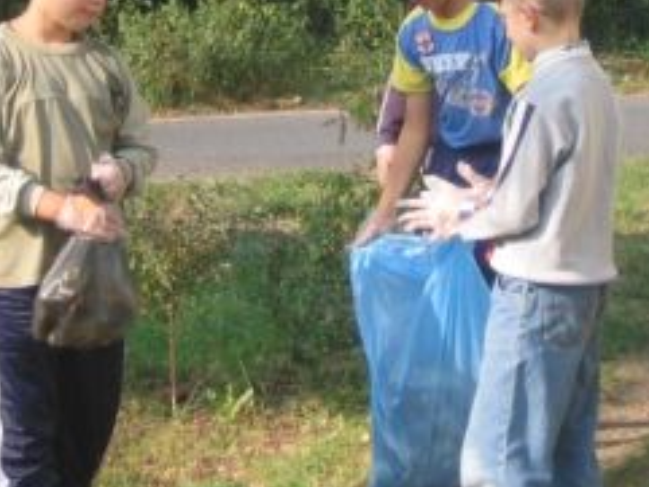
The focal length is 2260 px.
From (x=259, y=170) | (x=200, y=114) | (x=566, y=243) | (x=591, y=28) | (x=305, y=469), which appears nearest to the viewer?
(x=566, y=243)

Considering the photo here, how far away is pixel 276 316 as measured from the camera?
777 cm

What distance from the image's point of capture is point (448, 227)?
17.2ft

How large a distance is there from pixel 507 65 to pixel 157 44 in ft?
40.1

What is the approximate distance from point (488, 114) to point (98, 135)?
3.58 ft

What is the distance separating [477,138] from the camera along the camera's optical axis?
607 cm

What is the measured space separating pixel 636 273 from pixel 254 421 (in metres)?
2.80

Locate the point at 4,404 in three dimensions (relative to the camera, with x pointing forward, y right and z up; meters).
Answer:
(5.54, -0.78, -0.39)

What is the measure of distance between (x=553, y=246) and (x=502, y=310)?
0.20m

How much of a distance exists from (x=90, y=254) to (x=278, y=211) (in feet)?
12.8

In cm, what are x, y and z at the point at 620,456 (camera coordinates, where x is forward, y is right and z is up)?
(681, 89, -64)

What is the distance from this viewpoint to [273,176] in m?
13.2

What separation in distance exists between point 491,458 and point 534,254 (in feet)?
1.56

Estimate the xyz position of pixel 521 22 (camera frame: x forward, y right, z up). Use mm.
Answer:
(5094, 444, 499)

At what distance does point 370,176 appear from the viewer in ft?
27.5

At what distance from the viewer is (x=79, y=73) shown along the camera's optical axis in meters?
5.57

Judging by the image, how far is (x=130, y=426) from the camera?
7298mm

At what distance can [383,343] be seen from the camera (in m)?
6.07

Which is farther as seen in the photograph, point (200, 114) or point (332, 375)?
point (200, 114)

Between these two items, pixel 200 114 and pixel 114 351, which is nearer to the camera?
pixel 114 351

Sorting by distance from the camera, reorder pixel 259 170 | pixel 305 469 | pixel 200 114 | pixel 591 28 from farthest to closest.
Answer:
pixel 591 28 > pixel 200 114 > pixel 259 170 > pixel 305 469

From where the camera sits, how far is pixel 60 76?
554 cm

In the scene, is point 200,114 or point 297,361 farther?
point 200,114
